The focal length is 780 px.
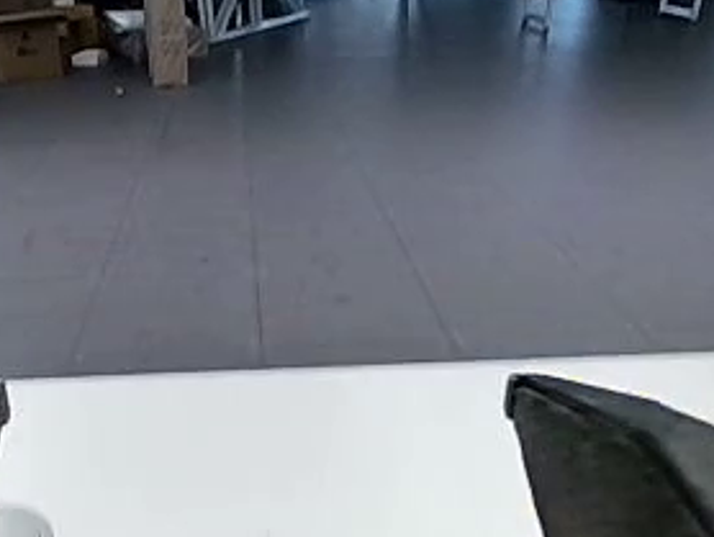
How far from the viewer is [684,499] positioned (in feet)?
0.216

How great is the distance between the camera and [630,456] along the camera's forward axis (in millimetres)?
73

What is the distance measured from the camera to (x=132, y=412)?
15.63 inches

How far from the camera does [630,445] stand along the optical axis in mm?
73

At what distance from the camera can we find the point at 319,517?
1.087ft

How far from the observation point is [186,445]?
1.225ft
